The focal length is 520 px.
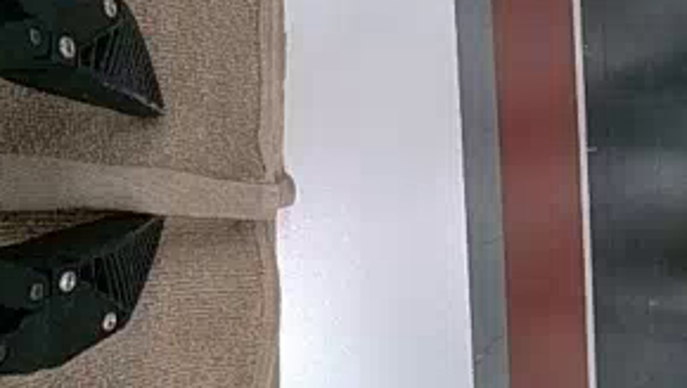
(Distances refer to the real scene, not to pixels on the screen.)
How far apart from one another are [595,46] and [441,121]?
116.10 inches

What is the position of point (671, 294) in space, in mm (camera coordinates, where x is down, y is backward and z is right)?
(773, -4008, 2526)

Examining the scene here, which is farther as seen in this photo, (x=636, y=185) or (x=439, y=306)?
(x=636, y=185)

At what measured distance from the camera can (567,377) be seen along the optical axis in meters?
2.55

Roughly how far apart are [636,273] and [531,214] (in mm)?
1586

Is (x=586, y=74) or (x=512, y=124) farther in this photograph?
(x=586, y=74)

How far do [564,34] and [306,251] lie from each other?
266.6 centimetres

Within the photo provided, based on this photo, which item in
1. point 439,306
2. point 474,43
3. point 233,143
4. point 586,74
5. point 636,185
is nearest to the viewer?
point 233,143

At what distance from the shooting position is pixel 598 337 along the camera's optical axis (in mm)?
2857

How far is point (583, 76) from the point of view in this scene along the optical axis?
8.971 feet

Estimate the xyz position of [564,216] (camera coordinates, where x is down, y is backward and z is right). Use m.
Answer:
(0.108, -2.532, 1.084)

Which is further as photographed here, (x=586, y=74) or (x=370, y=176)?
(x=586, y=74)

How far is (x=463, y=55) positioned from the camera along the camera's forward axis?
6.116 feet

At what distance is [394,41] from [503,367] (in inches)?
79.39

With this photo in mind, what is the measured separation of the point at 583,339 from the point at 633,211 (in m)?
1.09

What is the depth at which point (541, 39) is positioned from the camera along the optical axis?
92.31 inches

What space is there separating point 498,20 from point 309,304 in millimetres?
2044

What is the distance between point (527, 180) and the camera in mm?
2235

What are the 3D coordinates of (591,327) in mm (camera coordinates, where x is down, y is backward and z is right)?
(709, -2777, 1313)

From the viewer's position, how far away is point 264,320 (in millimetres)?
248

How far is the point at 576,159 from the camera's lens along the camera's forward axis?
2.65 meters

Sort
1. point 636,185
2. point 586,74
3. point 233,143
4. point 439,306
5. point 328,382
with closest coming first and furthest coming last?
point 233,143
point 328,382
point 439,306
point 586,74
point 636,185

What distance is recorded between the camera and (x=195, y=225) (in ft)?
0.76
